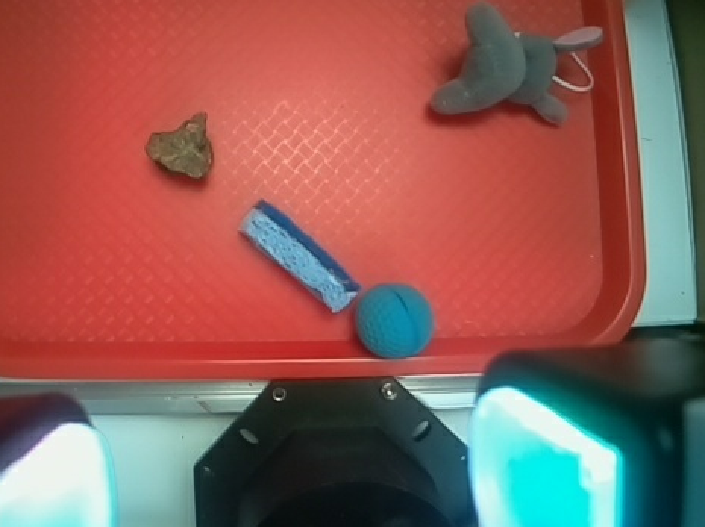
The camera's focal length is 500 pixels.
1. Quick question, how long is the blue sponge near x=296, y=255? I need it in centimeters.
6.9
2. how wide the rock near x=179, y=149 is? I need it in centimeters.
2.9
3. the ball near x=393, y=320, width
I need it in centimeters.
3.9
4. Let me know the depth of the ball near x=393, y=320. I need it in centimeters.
25.3
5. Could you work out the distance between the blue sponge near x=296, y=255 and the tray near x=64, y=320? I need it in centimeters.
13.7
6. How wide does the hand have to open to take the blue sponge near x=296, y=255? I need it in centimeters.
2.0
